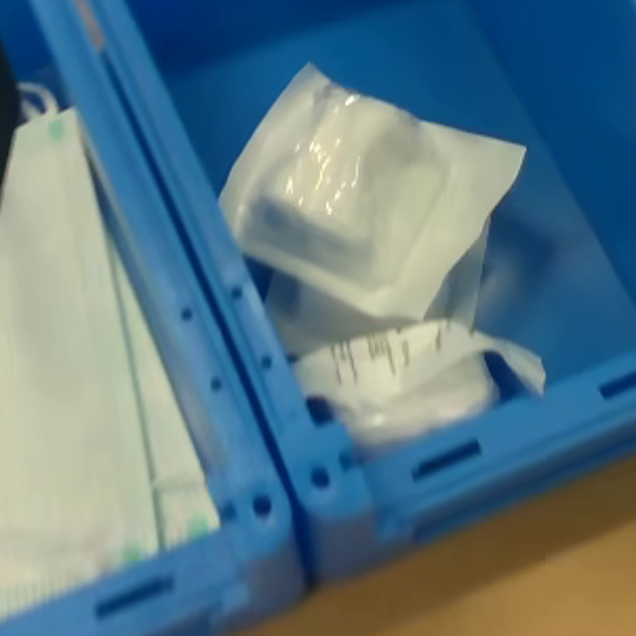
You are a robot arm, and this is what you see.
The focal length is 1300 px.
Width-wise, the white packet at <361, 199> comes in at 0.079 metres.
